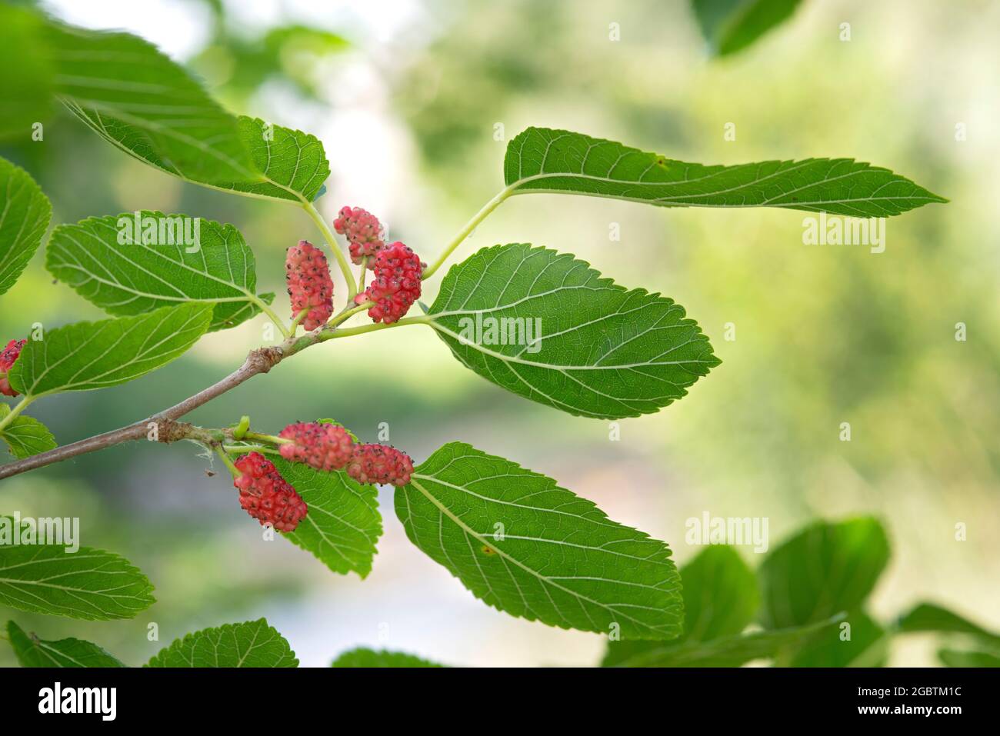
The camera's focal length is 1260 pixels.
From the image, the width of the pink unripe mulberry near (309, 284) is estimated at 1 cm.
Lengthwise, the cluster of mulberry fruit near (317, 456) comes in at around 4 cm.
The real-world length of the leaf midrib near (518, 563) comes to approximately 7 cm.
